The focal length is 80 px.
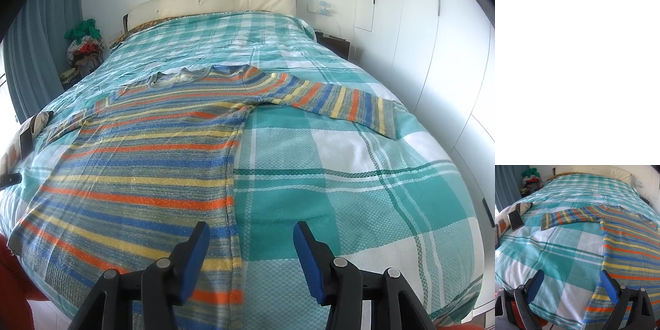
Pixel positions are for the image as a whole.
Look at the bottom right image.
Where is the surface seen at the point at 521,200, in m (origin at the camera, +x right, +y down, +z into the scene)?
(-0.709, -0.630, 0.689)

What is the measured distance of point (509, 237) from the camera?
259mm

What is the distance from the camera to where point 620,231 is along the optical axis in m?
0.250

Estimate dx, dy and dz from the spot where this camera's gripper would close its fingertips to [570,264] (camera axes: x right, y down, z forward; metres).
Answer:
(-0.005, 0.003, 0.052)

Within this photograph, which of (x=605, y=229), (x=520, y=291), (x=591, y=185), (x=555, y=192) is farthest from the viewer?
(x=591, y=185)

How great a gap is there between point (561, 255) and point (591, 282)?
0.101 m

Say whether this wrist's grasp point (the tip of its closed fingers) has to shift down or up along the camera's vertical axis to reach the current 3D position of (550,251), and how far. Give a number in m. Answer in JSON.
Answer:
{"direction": "up", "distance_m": 0.027}

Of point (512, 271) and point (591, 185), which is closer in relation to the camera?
point (512, 271)

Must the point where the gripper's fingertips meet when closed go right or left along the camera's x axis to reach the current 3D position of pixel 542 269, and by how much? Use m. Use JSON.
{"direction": "left", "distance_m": 0.070}

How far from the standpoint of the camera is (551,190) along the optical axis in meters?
0.831

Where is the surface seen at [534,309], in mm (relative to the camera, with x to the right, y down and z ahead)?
(-89, 132, 109)

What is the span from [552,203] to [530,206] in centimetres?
17.3

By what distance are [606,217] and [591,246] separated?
0.178 m

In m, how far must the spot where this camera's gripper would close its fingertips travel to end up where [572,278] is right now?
0.038

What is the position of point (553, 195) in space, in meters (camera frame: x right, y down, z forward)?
(-0.204, -0.467, 0.566)

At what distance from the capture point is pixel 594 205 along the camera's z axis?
0.372 metres

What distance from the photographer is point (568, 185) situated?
0.950 m

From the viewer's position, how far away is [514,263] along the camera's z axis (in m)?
0.167

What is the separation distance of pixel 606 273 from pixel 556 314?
4.81 inches

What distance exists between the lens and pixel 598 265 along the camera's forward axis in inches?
7.12

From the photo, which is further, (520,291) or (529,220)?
(529,220)

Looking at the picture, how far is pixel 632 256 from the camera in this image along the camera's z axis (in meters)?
0.185

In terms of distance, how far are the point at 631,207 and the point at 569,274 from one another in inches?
23.47

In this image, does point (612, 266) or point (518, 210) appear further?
point (518, 210)

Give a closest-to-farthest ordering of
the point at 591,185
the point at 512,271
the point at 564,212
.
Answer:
the point at 512,271, the point at 564,212, the point at 591,185

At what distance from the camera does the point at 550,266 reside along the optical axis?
0.170 metres

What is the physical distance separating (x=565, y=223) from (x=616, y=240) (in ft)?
0.618
